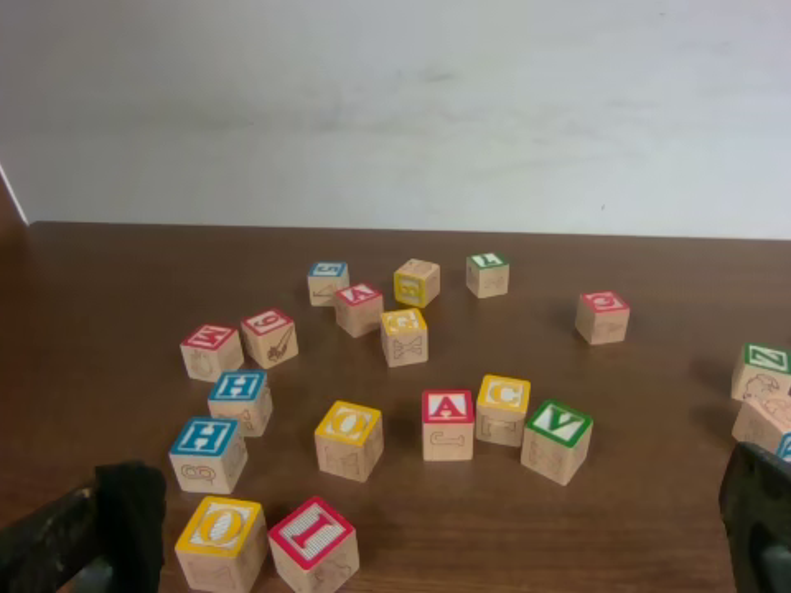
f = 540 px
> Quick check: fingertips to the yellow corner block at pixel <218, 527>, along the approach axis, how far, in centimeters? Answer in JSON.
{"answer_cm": 10.6}
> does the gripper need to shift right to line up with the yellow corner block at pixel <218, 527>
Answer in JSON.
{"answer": false}
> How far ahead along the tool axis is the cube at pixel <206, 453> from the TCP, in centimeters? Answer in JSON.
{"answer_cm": 15.0}
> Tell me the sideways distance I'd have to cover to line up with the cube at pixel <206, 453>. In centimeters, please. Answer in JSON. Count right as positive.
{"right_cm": -11.8}
